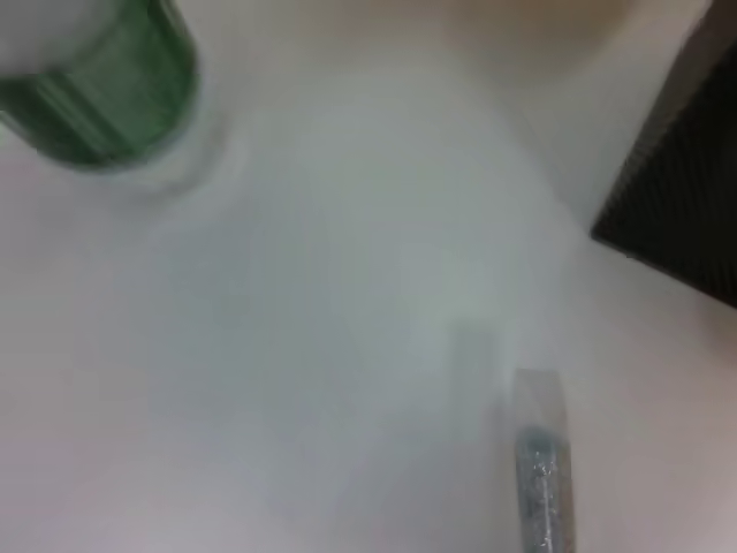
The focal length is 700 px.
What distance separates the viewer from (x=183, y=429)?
0.716 ft

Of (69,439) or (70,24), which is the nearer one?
(70,24)

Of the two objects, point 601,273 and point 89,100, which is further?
point 601,273

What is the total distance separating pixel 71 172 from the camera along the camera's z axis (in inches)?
9.34

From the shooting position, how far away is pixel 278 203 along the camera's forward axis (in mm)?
231

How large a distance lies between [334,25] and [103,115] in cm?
9.4

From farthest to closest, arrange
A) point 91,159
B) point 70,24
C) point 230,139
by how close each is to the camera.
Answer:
1. point 230,139
2. point 91,159
3. point 70,24

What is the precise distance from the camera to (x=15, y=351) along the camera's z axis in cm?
22.7

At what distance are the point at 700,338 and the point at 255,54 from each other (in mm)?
172

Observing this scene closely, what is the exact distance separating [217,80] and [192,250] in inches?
2.37

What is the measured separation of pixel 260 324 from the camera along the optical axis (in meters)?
0.224

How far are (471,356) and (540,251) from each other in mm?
41

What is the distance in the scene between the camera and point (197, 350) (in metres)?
0.223

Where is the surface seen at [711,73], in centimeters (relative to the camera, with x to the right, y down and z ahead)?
(6.3, -3.9, 13.3)

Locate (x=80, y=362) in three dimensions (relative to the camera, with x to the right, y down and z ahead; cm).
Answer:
(-9.5, 2.7, 22.5)

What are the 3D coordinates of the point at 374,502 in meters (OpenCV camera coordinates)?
(0.000, 0.068, 0.211)

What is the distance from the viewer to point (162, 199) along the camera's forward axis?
0.234 metres

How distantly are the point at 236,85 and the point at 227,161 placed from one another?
0.027 meters

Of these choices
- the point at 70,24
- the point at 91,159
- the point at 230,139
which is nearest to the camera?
the point at 70,24

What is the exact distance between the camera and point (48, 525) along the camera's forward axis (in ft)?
0.705

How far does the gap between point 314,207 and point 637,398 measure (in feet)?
0.384

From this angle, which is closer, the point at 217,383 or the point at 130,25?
the point at 130,25

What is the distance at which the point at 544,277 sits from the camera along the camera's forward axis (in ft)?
0.729
